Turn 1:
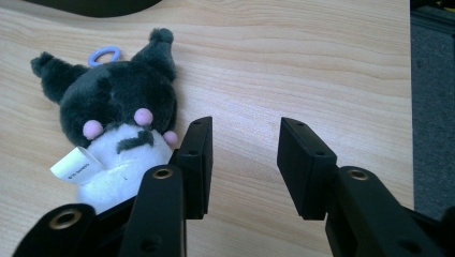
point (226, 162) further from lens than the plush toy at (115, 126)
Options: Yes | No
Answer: Yes
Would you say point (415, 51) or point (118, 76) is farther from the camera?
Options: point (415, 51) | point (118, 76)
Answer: point (415, 51)
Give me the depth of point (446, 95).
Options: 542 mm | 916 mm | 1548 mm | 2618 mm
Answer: 916 mm
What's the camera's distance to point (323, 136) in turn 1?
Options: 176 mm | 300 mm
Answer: 176 mm
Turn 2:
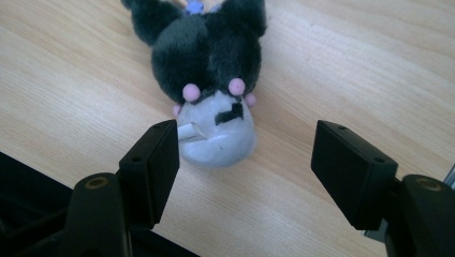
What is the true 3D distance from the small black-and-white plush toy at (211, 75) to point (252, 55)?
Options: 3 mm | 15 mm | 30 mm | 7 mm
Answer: 30 mm
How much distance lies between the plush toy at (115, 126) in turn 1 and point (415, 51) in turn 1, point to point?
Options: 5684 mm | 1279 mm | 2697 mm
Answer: 1279 mm
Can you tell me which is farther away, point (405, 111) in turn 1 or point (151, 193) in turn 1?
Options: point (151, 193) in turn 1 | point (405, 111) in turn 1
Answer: point (405, 111) in turn 1
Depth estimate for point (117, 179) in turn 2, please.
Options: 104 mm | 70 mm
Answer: 70 mm
